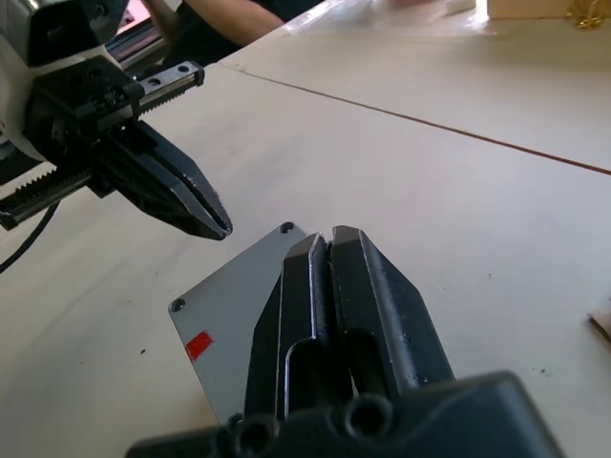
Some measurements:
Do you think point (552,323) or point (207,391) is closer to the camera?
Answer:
point (207,391)
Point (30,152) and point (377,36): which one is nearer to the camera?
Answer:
point (30,152)
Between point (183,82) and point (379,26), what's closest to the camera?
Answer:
point (183,82)
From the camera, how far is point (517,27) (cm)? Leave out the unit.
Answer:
35.5
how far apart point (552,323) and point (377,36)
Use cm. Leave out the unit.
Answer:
43.8
